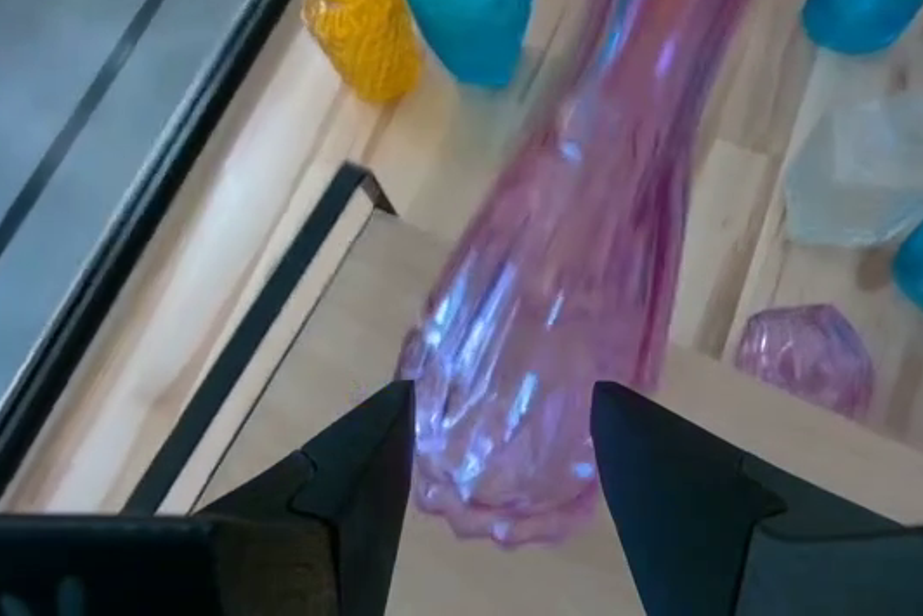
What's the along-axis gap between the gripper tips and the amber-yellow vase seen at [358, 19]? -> 30.3 centimeters
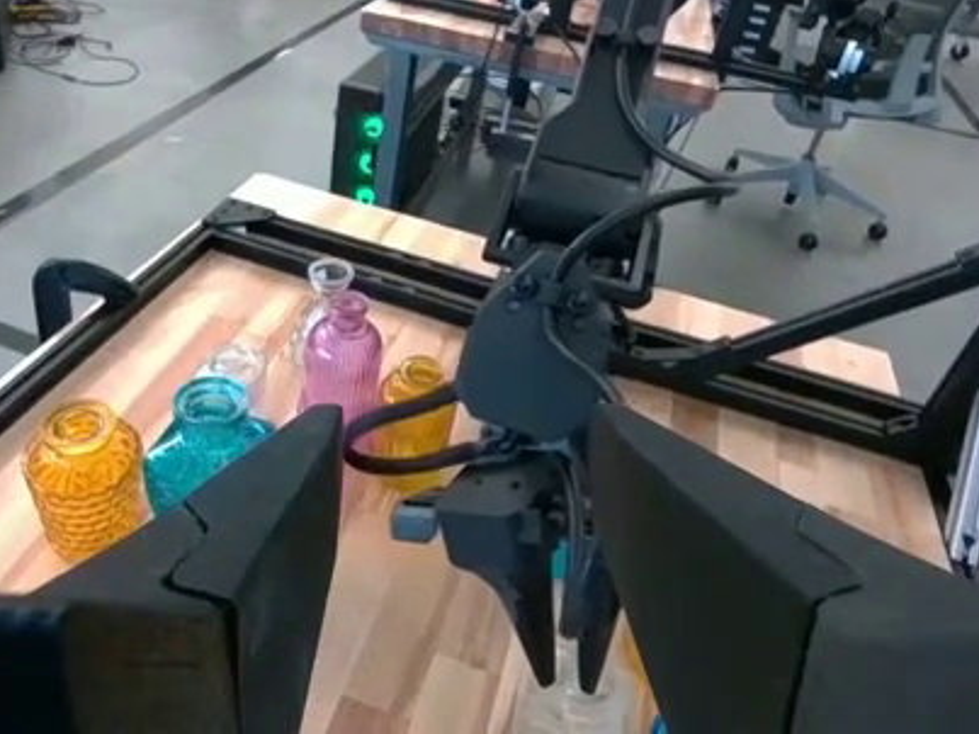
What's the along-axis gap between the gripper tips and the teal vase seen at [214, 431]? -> 33.3 centimeters
